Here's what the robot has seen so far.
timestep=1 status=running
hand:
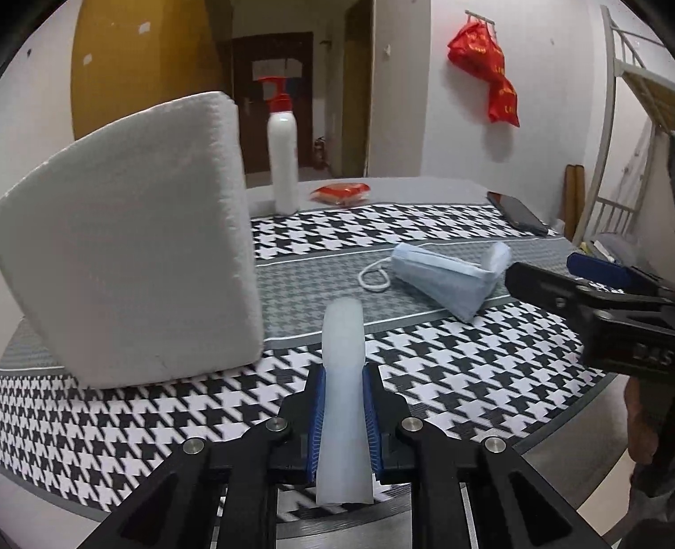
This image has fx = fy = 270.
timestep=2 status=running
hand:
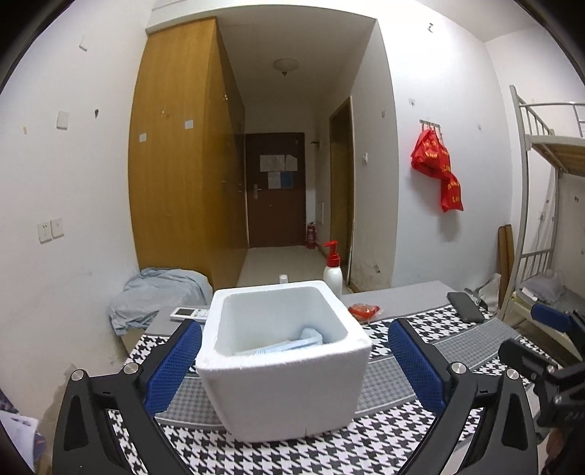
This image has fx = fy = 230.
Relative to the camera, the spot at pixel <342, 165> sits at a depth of 2683 mm.
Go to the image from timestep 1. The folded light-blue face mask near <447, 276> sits 204 mm from the camera.
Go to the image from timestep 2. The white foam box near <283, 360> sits 188 mm from the camera.
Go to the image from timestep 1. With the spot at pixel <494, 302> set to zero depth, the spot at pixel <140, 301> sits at -110 mm.
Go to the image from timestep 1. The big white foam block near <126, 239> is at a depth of 100 mm.
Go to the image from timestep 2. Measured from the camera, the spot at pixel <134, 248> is 1329 mm away.
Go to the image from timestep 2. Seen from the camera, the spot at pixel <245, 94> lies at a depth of 2784 mm.
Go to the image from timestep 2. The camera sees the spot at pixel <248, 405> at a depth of 193 mm.
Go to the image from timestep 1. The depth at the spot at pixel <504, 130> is 1240 mm.
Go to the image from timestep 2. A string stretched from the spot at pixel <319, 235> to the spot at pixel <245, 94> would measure 2619 mm.
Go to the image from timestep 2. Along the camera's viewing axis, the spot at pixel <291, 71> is 2091 mm out.
